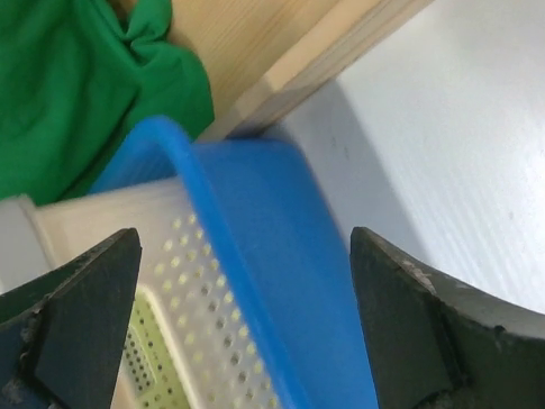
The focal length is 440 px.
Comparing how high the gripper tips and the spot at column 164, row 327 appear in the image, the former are higher.
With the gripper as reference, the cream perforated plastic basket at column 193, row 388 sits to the left.
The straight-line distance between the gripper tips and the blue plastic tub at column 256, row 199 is 132 mm.
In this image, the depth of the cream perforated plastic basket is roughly 221 mm.
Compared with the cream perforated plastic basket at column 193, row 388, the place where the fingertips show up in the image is higher.
